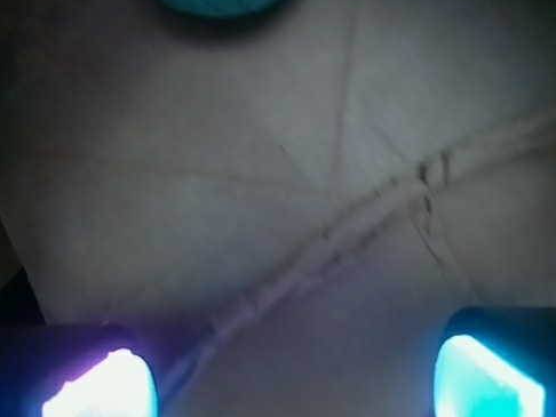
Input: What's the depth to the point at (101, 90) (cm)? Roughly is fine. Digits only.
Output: 10
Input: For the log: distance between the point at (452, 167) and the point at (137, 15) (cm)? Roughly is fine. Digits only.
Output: 9
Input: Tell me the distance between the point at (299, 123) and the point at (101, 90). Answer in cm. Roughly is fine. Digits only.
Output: 5
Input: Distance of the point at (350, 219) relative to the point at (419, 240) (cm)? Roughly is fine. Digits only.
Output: 2
